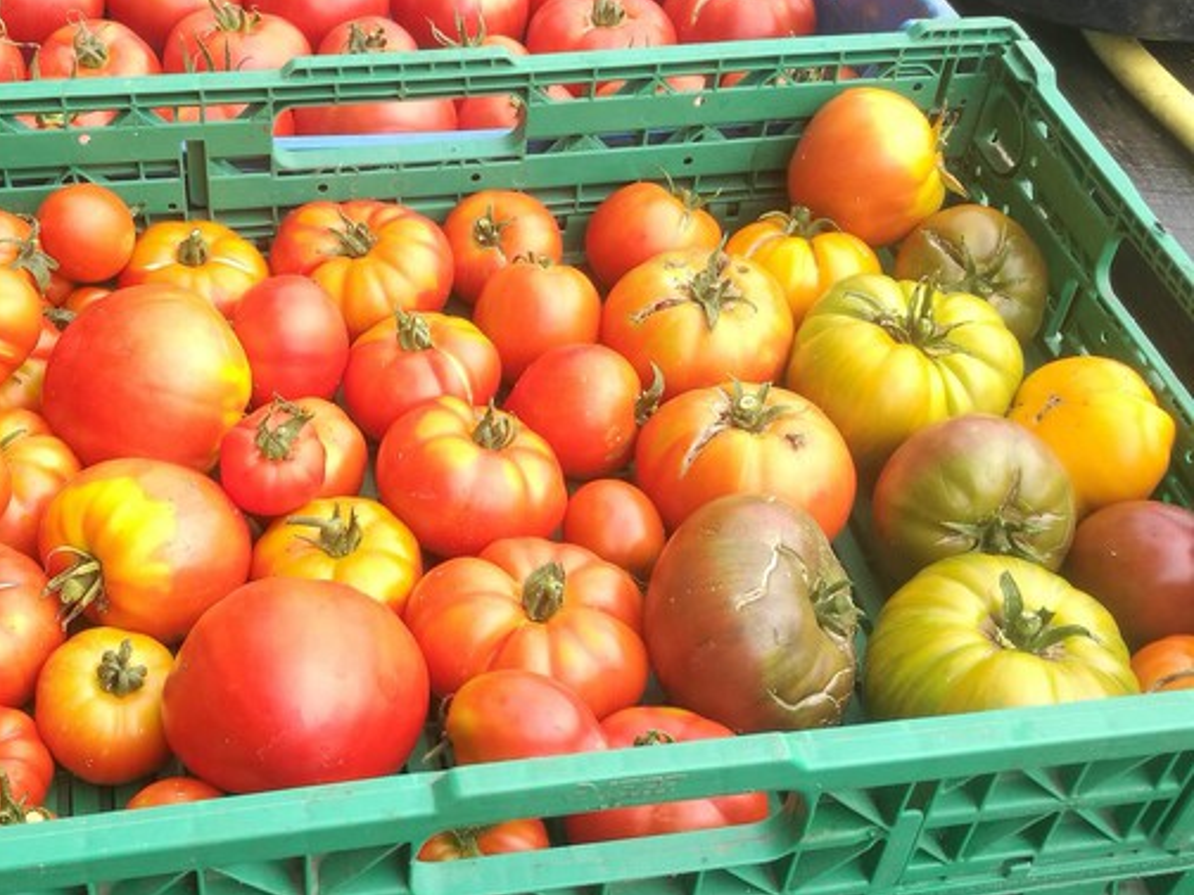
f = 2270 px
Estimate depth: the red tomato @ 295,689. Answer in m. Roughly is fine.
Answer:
0.79
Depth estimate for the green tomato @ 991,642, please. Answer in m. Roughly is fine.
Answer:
0.83
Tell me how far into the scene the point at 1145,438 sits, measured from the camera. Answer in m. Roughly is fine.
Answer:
0.91
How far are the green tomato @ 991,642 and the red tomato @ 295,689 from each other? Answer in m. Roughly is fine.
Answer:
0.26
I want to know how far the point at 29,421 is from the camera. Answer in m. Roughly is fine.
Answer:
0.92
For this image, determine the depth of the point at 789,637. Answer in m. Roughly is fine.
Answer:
0.83
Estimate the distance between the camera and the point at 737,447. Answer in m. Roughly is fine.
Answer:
0.89
